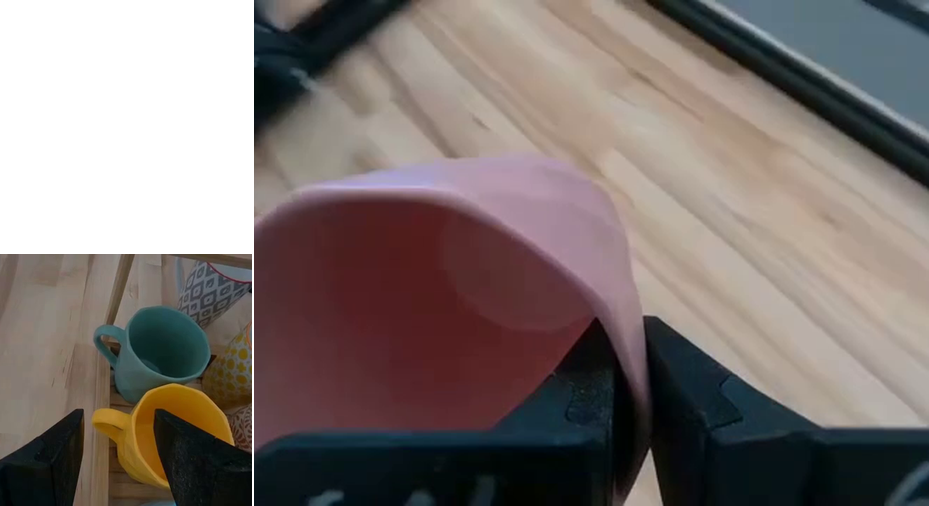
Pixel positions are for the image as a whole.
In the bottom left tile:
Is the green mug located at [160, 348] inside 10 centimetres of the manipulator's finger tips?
no

